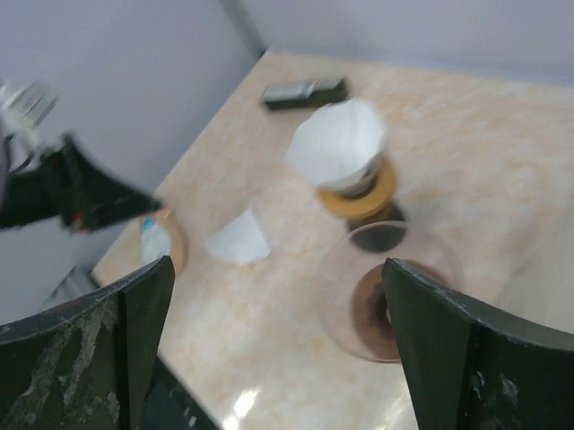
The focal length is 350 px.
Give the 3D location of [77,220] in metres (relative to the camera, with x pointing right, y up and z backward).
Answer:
(-0.218, -0.003, -0.363)

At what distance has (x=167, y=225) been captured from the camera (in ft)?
2.28

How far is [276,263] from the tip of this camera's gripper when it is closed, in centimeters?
44.7

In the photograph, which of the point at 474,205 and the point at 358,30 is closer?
the point at 474,205

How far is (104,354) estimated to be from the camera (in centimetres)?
9.1

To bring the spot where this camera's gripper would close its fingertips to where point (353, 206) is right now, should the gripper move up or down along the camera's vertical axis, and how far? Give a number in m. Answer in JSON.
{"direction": "up", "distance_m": 0.034}

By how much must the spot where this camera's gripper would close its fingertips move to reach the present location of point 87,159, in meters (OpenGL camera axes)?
(-0.199, 0.079, -0.206)

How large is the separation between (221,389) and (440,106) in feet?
1.93

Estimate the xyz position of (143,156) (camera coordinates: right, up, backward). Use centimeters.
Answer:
(-34.7, 14.9, -84.5)

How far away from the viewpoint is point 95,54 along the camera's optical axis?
27.29 inches

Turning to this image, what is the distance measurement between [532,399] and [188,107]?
0.93 m

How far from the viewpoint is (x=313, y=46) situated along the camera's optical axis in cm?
82.7

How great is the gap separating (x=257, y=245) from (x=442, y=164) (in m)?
0.33

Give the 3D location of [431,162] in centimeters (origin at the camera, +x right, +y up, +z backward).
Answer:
(23.3, 8.9, -56.2)

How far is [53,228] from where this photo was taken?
0.76 metres

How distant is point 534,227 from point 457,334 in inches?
18.22

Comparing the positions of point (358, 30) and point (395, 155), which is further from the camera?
point (358, 30)

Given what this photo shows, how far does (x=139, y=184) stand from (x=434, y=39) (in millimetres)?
714

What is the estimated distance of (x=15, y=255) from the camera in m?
0.73

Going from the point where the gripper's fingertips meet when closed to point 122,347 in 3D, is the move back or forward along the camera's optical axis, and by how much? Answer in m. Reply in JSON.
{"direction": "back", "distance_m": 0.049}

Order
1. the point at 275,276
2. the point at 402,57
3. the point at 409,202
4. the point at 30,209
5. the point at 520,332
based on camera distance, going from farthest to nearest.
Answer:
the point at 402,57, the point at 275,276, the point at 409,202, the point at 30,209, the point at 520,332

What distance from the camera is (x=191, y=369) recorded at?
1.850ft

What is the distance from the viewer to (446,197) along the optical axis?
0.52 m

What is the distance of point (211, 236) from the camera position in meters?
0.68

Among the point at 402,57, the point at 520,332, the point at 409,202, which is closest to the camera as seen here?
the point at 520,332

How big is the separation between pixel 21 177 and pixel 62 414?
0.36 meters

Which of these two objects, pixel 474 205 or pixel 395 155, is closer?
pixel 474 205
